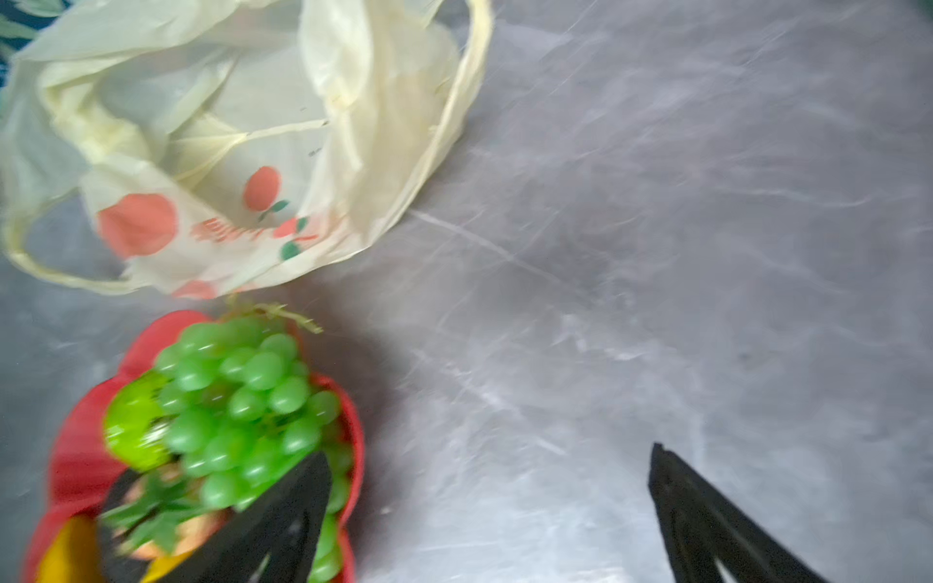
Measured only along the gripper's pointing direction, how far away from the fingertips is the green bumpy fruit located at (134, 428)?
About 8.6 cm, forward only.
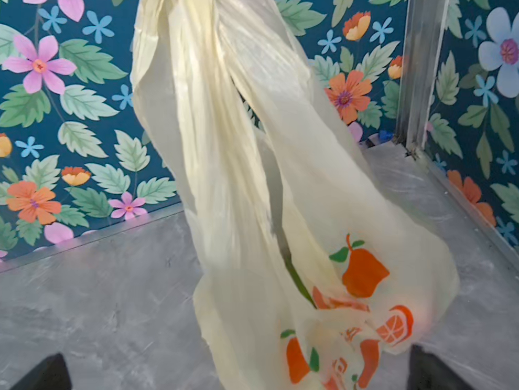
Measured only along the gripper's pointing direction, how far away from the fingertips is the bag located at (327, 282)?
About 12.8 cm, forward only.
